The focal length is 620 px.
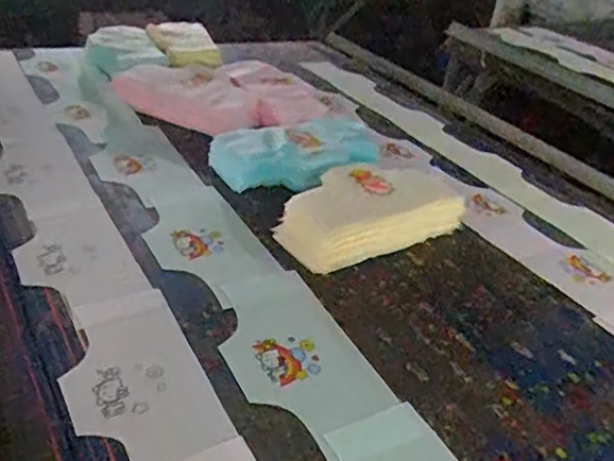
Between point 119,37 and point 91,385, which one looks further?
point 119,37

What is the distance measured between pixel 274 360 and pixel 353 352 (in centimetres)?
10.3

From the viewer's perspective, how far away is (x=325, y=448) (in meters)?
0.665

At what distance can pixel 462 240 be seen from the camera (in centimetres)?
104.4

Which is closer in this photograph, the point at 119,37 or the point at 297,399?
the point at 297,399

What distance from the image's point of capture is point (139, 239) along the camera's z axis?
93.8 cm

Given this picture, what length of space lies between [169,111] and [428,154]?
57.8 cm

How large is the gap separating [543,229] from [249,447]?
2.391 ft

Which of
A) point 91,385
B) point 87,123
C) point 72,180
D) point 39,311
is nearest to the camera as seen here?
point 91,385

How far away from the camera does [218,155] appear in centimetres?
109.3

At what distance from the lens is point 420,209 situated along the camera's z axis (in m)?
1.003

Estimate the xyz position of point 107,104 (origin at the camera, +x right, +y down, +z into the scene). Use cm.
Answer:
(-41.1, -26.0, 127.8)

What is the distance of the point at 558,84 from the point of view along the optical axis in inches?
75.57

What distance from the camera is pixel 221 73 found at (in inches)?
53.85

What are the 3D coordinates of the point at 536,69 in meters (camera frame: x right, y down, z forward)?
(0.725, -0.507, 1.950)

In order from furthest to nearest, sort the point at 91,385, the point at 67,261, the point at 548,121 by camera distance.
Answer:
the point at 548,121 > the point at 67,261 > the point at 91,385

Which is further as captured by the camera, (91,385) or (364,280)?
(364,280)

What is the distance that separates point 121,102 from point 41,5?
2.873ft

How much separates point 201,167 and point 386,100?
2.318ft

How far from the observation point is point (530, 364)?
0.822 meters

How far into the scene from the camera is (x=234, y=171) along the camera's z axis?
106.7cm

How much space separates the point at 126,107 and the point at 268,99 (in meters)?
0.292

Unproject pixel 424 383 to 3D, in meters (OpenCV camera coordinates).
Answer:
(0.145, 0.190, 0.766)
